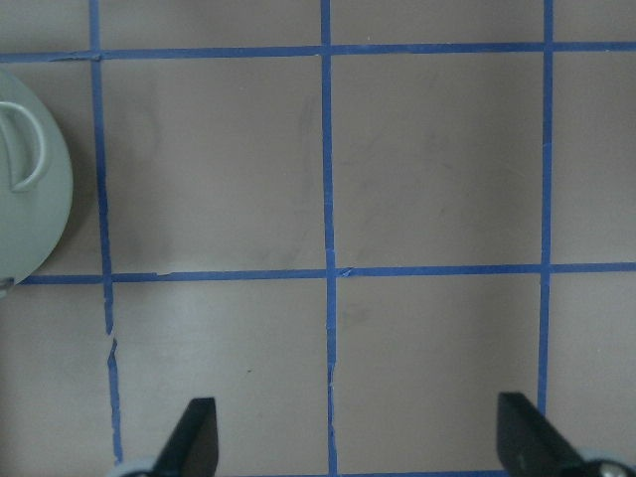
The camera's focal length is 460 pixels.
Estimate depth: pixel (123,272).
approximately 503 millimeters
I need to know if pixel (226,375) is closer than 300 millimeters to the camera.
nope
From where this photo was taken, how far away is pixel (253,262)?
approximately 503 millimeters
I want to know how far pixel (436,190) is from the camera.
approximately 497 millimeters
